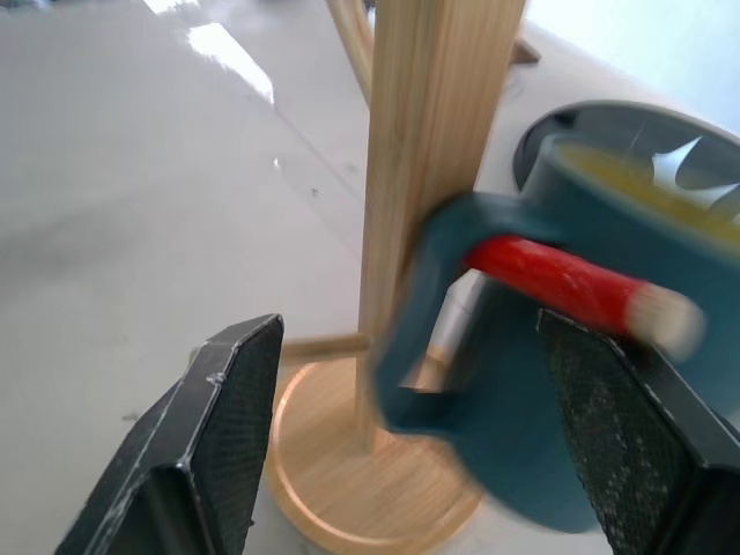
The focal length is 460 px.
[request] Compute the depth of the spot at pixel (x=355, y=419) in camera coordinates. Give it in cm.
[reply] About 24.4 centimeters
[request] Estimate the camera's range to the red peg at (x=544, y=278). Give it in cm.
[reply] About 8.2 centimeters
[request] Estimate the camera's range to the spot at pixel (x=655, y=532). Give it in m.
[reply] About 0.064 meters
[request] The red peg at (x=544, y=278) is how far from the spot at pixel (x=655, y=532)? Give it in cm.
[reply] About 4.1 centimeters
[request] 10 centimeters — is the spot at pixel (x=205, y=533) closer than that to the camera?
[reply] Yes
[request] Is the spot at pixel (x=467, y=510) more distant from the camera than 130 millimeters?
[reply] Yes
